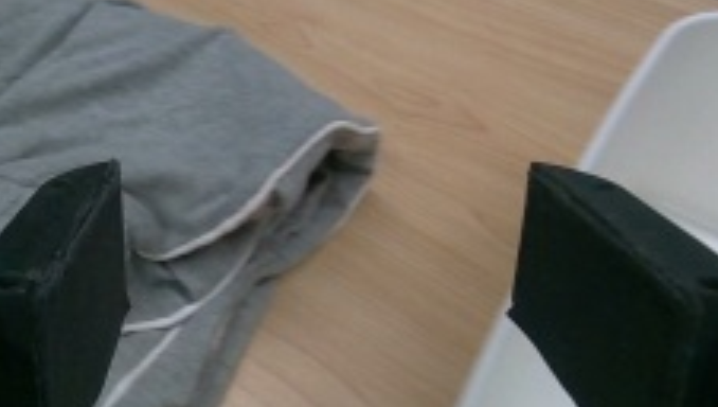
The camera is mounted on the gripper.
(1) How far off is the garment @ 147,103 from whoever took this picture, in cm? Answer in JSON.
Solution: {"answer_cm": 27.5}
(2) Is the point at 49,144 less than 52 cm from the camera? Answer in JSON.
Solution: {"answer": true}
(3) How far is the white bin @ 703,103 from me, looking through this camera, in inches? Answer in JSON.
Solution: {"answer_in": 11.1}
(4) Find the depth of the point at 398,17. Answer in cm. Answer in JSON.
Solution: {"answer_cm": 38.7}
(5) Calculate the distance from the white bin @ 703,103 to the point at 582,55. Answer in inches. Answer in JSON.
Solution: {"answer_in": 4.5}
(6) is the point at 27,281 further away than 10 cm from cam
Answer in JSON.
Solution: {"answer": false}
